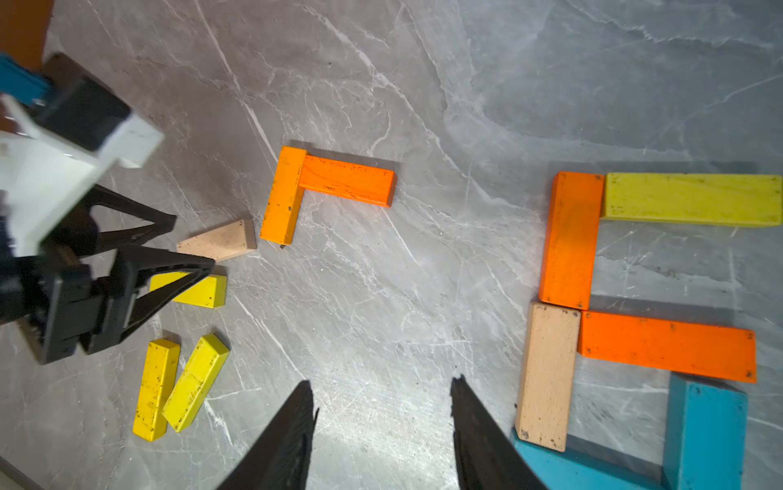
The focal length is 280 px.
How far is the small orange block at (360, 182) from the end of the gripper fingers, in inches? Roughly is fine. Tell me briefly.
7 in away.
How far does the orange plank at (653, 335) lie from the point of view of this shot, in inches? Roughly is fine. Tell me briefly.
Roughly 7 in from the viewpoint.
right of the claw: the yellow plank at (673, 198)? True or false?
true
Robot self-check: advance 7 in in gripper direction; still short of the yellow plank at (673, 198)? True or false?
false
